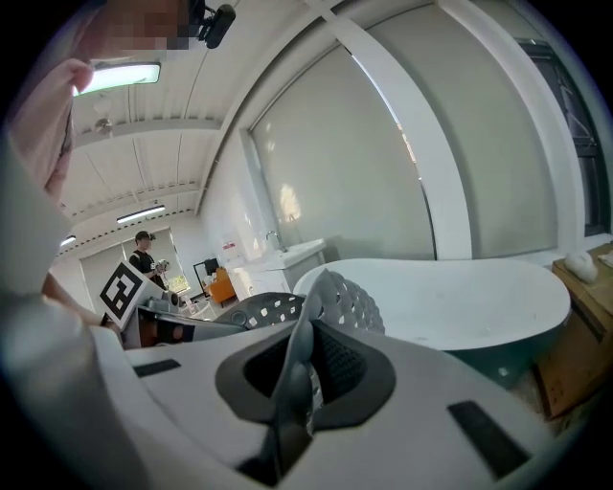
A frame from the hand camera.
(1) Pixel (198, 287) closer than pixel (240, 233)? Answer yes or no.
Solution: No
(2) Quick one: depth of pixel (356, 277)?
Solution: Approx. 3 ft
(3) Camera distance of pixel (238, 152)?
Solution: Approx. 5 ft
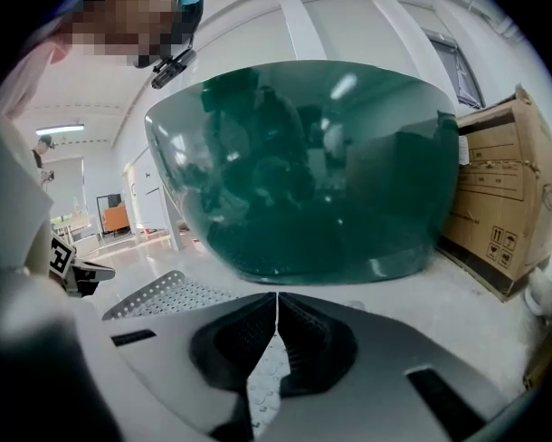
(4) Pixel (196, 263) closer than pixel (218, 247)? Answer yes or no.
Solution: No
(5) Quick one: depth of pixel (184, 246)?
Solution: Approx. 3 ft
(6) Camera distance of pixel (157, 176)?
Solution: Approx. 2 ft
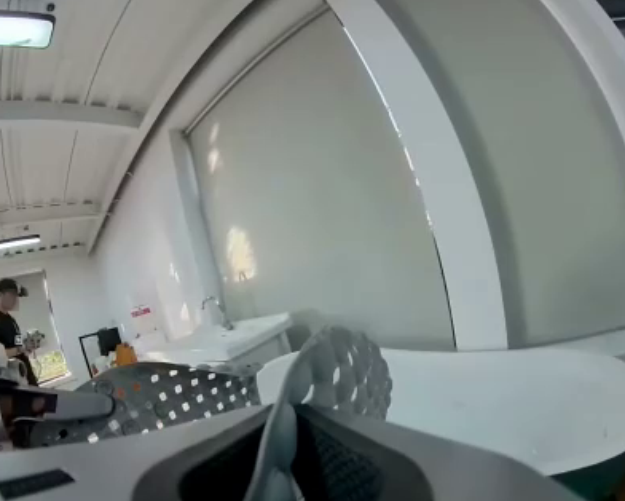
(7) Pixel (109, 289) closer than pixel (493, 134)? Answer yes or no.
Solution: No
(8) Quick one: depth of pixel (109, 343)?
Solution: Approx. 11 ft
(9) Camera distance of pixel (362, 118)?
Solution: Approx. 4 ft
